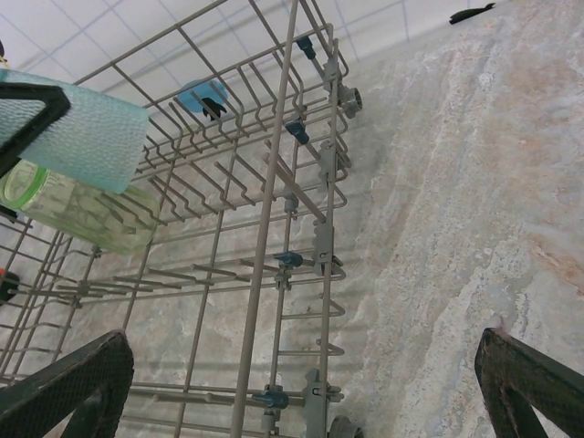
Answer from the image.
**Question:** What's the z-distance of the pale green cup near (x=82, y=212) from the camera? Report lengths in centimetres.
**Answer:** 35.1 centimetres

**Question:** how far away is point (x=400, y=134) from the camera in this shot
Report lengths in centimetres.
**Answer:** 37.4 centimetres

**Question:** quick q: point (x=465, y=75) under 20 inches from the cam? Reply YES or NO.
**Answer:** YES

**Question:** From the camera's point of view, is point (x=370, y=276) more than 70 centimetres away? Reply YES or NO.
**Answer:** NO

